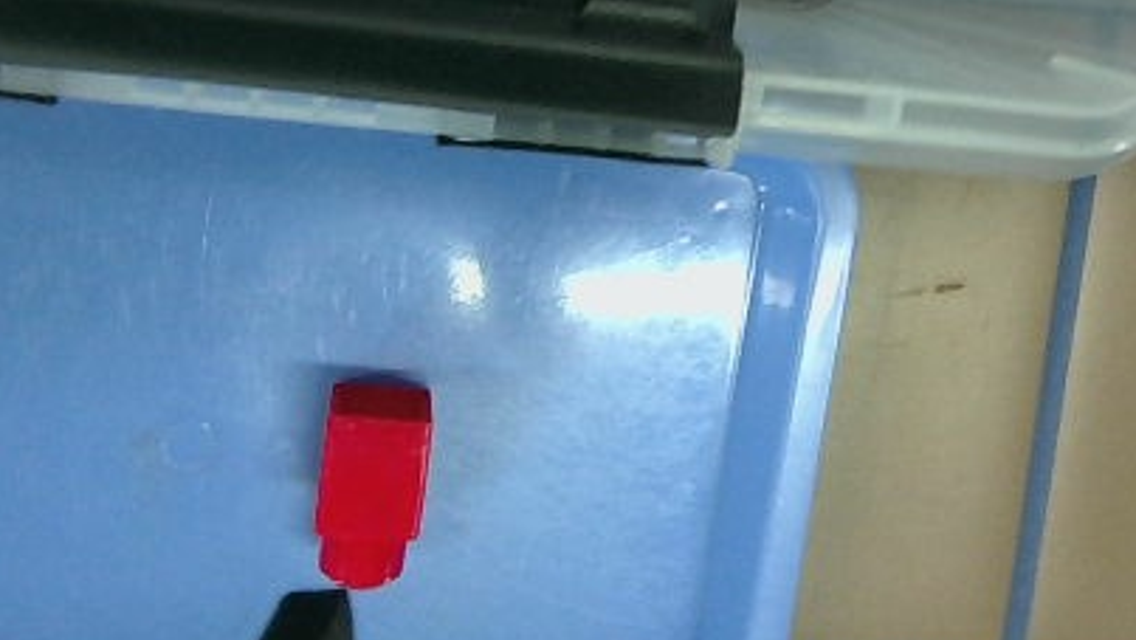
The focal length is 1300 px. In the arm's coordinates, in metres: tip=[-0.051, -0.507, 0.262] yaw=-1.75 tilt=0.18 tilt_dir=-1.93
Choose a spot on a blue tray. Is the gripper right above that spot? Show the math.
Blue tray: at (52, 334)
Spot straight below the gripper: (549, 202)
Error right in the picture ≈ -0.151 m
Error up in the picture ≈ -0.034 m
Picture right, in the arm's axes = (cos(yaw), sin(yaw)) = (cos(-1.75), sin(-1.75)) = (-0.178, -0.984)
Picture up, in the arm's axes = (-sin(yaw), cos(yaw)) = (0.984, -0.178)
Move = error right × picture right + error up × picture up = -0.151 × (-0.178, -0.984) + (-0.034) × (0.984, -0.178) = (-0.007, 0.155) m
Target = tip + move = (-0.051, -0.507) + (-0.007, 0.155) = (-0.058, -0.352) m
Distance to move = √((-0.007)² + 0.155²) = 0.155 m
Lined up (within 0.02 m)? 0.155 ≥ 0.02, so no
